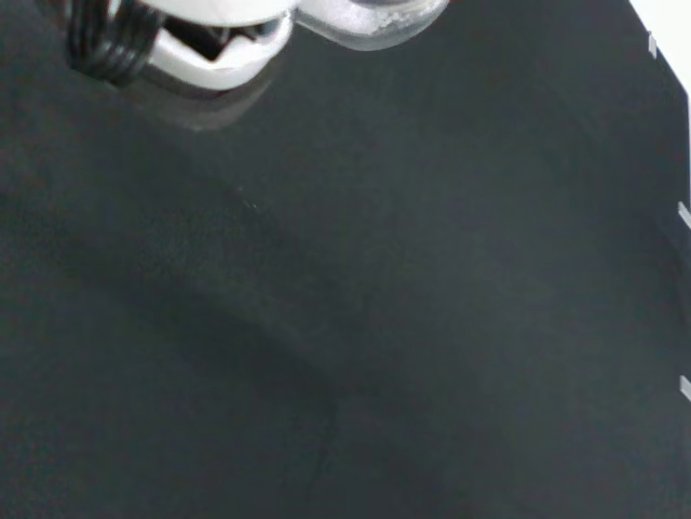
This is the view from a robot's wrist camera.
| extra depth of the surface at (321, 197) over the surface at (86, 357) | 125 millimetres |
| the surface at (195, 323) camera range | 329 millimetres |
| direct distance the surface at (195, 323)–the surface at (321, 197) | 125 millimetres |
| the surface at (130, 482) depth value | 288 millimetres |
| more distant of the surface at (288, 362) / the surface at (343, 225) | the surface at (343, 225) |
